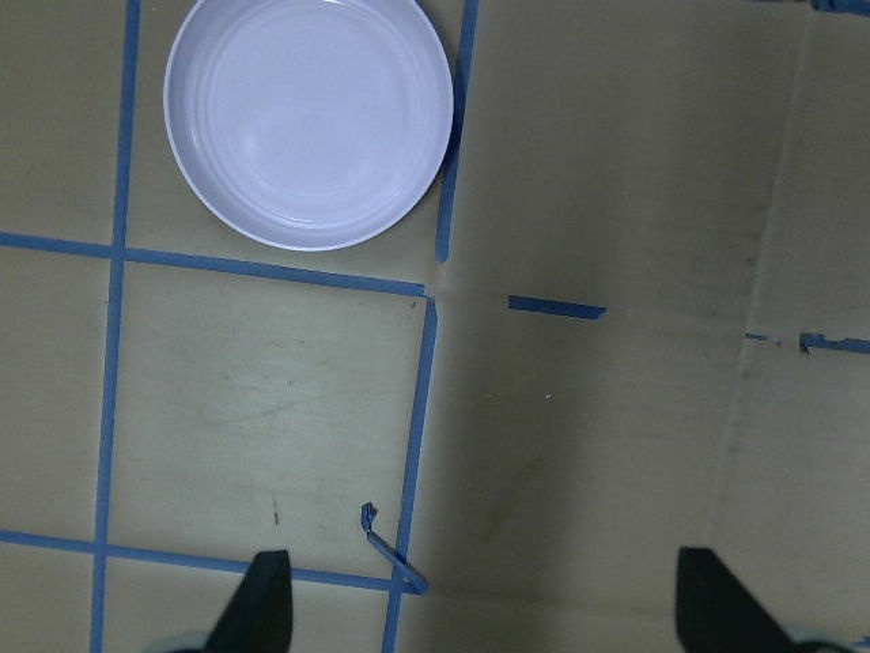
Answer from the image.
relative position of the white plate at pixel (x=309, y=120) wrt fingertips in gripper coords
Roughly is fine. Spell it out.
Left: one hundred six millimetres, up: one hundred seventy-six millimetres and forward: three hundred twelve millimetres.
